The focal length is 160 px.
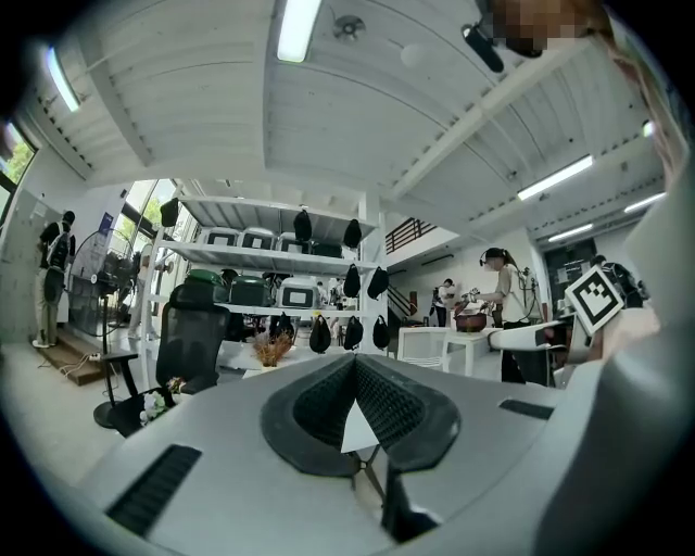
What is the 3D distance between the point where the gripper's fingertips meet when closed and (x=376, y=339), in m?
1.268

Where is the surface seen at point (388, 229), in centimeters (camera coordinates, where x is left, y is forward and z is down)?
(-124.5, 521.8, -154.3)

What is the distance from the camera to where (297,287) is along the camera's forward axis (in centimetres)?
122.5

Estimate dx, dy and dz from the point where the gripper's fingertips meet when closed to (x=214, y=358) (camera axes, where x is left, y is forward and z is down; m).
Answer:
(0.786, 0.606, 0.421)

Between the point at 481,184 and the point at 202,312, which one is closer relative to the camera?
the point at 202,312

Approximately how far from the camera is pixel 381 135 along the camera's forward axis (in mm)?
1468

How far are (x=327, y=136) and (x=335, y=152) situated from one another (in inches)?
9.64

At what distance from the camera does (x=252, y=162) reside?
165.5 centimetres

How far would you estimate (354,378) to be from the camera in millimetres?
100

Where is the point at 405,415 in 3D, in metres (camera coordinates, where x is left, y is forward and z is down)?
(-0.026, 0.061, 0.066)

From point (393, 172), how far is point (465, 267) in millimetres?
3215

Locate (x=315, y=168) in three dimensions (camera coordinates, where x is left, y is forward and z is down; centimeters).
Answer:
(47.0, 193.8, -144.3)

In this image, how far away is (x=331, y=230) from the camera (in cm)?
164.2

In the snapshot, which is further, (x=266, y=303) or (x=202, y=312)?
(x=266, y=303)

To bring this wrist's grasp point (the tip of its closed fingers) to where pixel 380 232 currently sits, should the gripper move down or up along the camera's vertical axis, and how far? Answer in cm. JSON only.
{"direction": "up", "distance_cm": 46.6}

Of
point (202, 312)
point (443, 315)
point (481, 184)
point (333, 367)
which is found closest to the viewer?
point (333, 367)

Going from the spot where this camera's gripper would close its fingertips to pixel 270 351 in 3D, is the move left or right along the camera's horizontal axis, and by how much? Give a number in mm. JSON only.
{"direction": "left", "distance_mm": 396}

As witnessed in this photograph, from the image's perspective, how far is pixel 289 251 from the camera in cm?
130.5

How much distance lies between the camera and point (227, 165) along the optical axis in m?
1.560

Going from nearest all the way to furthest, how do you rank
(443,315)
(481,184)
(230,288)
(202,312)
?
(202,312), (230,288), (481,184), (443,315)

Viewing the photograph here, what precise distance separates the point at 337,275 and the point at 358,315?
712 millimetres

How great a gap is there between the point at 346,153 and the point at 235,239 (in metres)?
1.620

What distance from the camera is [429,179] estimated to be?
6.699ft

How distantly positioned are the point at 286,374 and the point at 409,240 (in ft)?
16.573

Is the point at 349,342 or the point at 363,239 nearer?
the point at 349,342

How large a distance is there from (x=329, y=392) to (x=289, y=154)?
7.878 ft

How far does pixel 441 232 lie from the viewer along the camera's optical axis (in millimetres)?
3697
